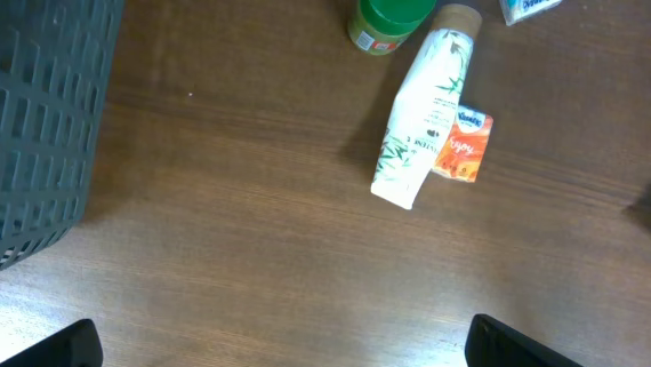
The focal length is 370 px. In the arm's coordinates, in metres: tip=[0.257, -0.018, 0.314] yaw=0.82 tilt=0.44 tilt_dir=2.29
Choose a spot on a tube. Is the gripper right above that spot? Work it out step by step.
Tube: pixel (428, 95)
Where the gripper would land: (273, 231)
Gap right in the image ≈ 0.163 m
Gap up in the image ≈ 0.146 m
Image right, in the arm's axes = (cos(yaw), sin(yaw)) = (cos(0.82), sin(0.82)) = (0.682, 0.731)
Image up, in the arm's axes = (-sin(yaw), cos(yaw)) = (-0.731, 0.682)
Move = gap right × image right + gap up × image up = 0.163 × (0.682, 0.731) + 0.146 × (-0.731, 0.682) = (0.004, 0.219) m
Goal = tip + move = (0.257, -0.018) + (0.004, 0.219) = (0.261, 0.201) m
Length of the move = √(0.004² + 0.219²) = 0.219 m
Lined up (within 0.02 m)? 0.219 ≥ 0.02, so no
